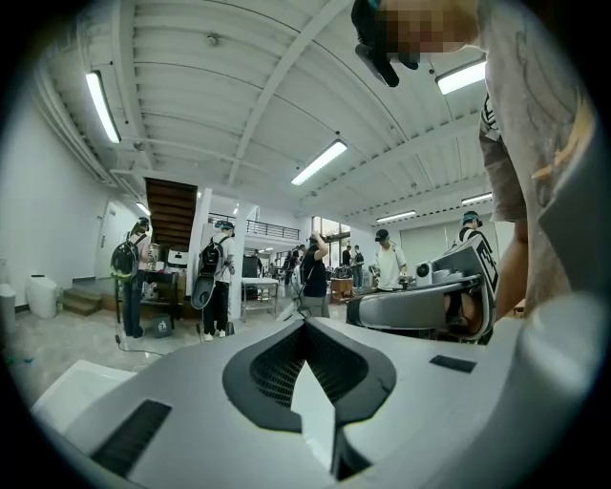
What depth does the camera see the point at (350,140) at? Round it. Say it as you would aloud.
Answer:
six feet
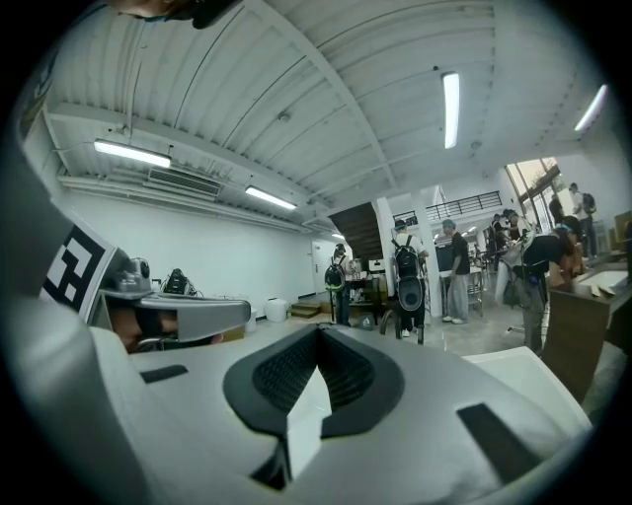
What depth does the camera see the point at (334,275) at? Round it. Say it as you would aloud.
Answer:
eight feet
